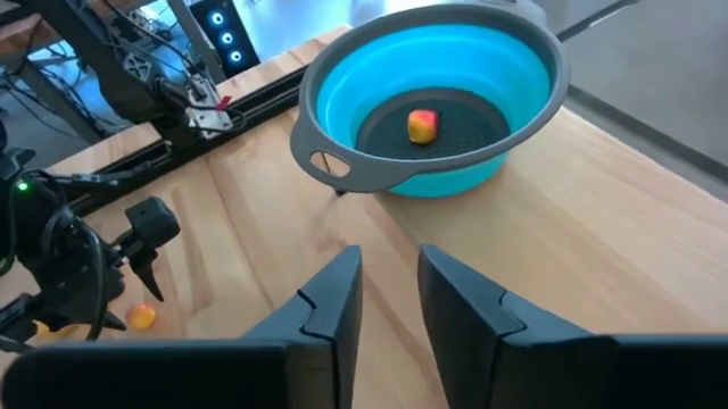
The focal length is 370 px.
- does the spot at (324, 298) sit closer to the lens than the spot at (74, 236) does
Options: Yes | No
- Yes
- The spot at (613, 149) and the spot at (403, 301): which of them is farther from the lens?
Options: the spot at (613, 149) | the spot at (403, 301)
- the spot at (403, 301)
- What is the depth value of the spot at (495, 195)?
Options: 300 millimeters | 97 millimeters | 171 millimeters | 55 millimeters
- 300 millimeters
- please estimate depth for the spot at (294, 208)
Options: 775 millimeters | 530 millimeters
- 530 millimeters
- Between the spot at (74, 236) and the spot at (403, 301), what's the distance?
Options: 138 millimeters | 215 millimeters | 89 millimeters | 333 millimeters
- 333 millimeters
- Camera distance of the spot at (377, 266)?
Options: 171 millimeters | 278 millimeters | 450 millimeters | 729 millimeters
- 450 millimeters
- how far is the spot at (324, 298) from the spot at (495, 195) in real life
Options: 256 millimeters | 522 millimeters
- 256 millimeters
